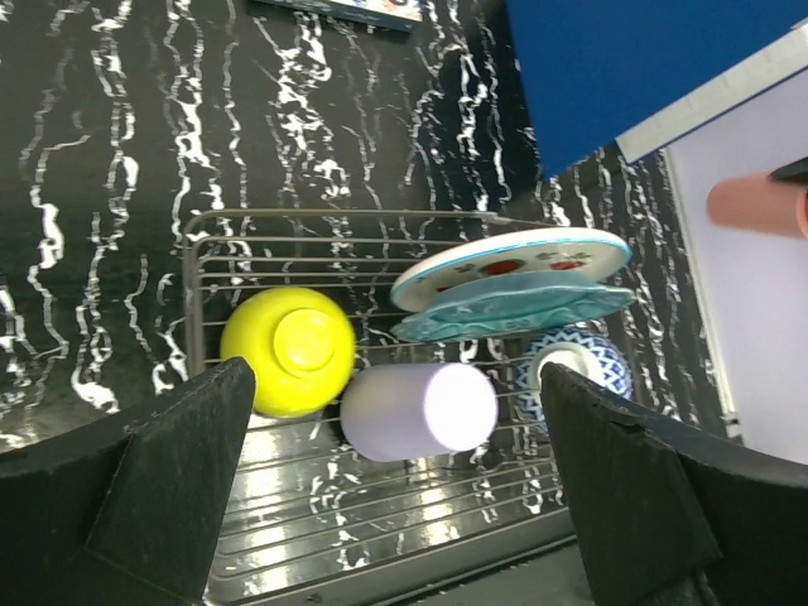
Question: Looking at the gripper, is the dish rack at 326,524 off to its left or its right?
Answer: left

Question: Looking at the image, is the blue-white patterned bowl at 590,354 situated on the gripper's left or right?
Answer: right

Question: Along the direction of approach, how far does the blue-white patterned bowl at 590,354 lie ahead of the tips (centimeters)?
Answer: 18

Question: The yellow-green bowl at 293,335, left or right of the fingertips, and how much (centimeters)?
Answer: left: 8

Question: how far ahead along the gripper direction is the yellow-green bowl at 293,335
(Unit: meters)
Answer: 0.14

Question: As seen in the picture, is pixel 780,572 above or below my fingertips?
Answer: below

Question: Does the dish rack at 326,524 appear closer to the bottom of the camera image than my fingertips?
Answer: yes

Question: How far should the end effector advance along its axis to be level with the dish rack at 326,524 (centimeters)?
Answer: 5

